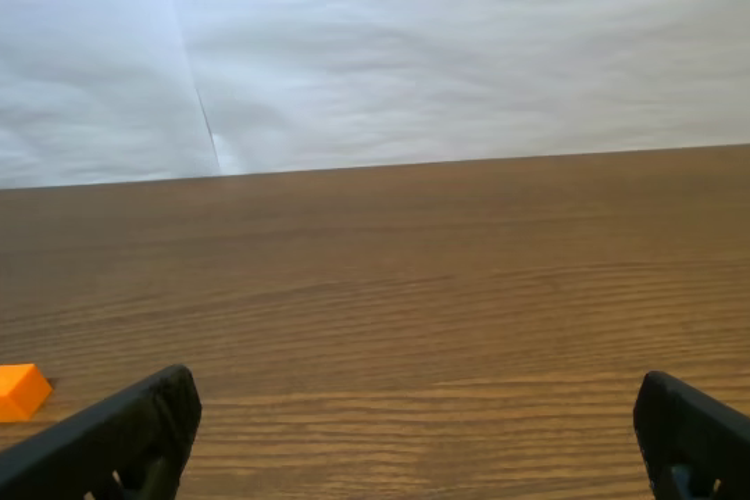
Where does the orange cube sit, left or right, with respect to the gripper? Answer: left
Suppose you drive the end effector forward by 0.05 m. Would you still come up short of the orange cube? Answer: yep
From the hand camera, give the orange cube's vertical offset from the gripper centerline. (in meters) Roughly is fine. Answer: 0.14 m down
